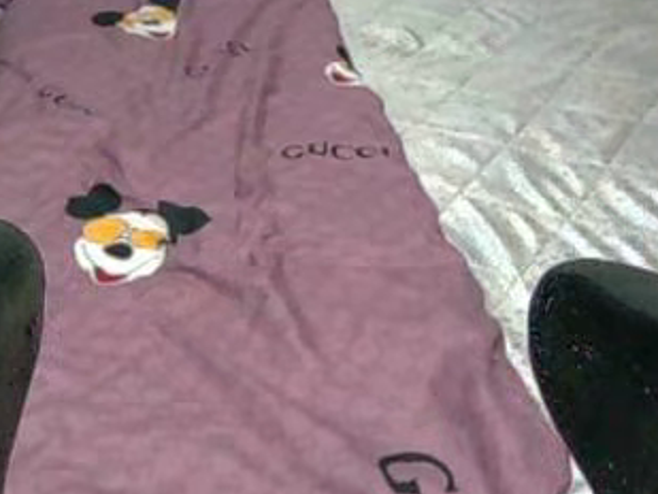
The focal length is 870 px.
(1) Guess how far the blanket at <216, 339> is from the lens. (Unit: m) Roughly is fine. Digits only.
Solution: 0.61
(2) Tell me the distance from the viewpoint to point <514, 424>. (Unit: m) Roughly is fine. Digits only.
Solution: 0.52
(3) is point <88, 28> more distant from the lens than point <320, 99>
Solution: yep
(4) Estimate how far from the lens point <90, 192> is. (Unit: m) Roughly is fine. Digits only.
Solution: 0.78
